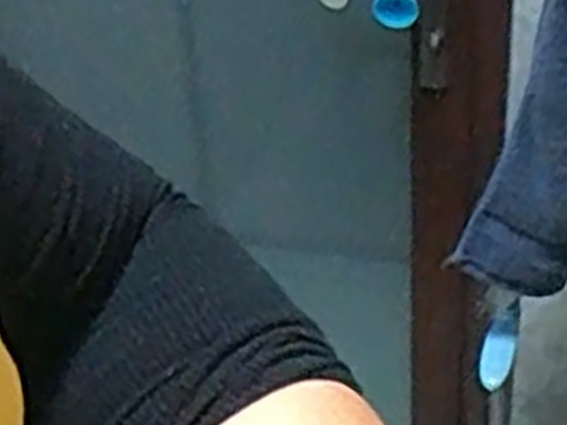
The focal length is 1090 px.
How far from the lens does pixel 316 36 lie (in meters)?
1.207

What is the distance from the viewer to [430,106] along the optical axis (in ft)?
3.876

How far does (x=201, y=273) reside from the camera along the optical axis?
14.46 inches

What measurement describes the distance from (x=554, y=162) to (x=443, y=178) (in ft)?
1.035

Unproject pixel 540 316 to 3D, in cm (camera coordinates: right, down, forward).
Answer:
(32.1, 13.0, 133.4)

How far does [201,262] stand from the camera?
14.67 inches

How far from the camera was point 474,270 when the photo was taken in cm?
97.0

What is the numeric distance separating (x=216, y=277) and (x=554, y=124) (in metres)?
0.576

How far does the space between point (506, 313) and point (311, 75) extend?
0.366 metres

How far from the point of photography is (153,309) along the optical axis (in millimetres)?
352

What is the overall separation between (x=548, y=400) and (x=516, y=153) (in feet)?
1.961

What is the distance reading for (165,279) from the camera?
361 millimetres

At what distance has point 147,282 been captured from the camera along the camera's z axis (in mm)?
359

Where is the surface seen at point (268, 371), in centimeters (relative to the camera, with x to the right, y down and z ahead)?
(-0.4, 4.9, 33.7)

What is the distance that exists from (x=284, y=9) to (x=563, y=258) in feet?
1.496

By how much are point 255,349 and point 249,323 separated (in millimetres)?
12

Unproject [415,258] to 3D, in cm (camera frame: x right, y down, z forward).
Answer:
(15.5, 5.3, 126.5)

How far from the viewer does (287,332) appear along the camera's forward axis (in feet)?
1.145
